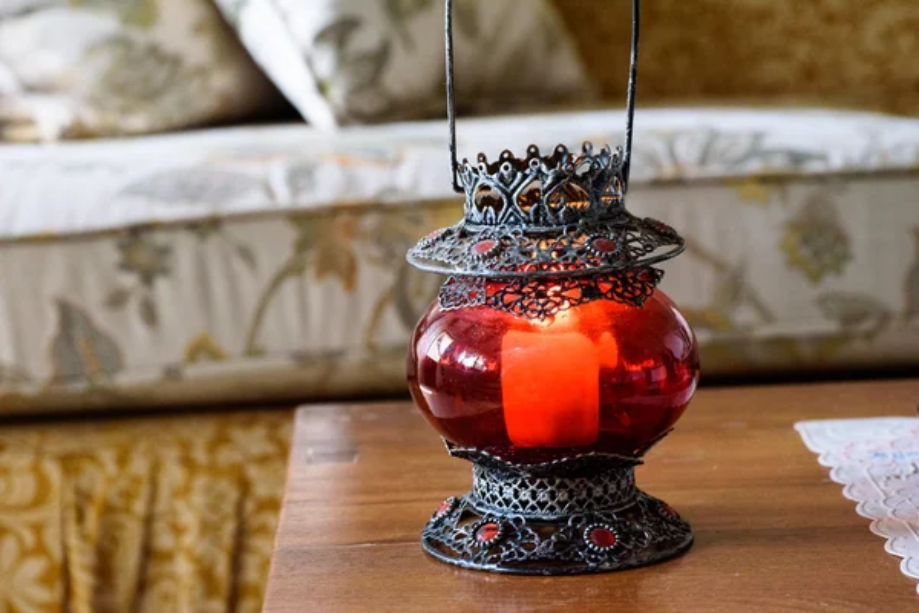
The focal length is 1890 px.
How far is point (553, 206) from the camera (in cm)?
81.4
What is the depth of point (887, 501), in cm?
88.7
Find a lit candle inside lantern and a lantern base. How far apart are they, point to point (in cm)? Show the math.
Lit candle inside lantern: pixel (550, 388), depth: about 81.2 cm
Lantern base: pixel (556, 520), depth: about 84.7 cm
Gap across the image: about 6.1 cm
Depth gap = 84.7 - 81.2 = 3.5 cm
Straight-line distance = sqrt(gap across the image^2 + depth gap^2) = sqrt(6.1^2 + 3.5^2) = 7.0 cm
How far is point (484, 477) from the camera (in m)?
0.866
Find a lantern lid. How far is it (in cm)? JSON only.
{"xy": [546, 219], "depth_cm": 81.4}
